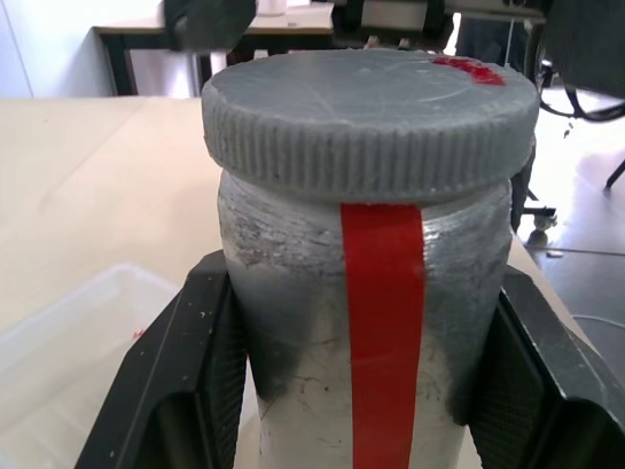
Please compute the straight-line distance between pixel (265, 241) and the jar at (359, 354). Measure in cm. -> roughly 2.0cm
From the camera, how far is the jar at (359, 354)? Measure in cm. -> 6.3cm from the camera.
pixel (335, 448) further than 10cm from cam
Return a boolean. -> False
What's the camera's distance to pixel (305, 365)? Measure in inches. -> 2.6in.
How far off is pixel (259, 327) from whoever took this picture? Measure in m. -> I'd say 0.070m.
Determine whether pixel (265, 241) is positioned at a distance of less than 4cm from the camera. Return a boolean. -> False
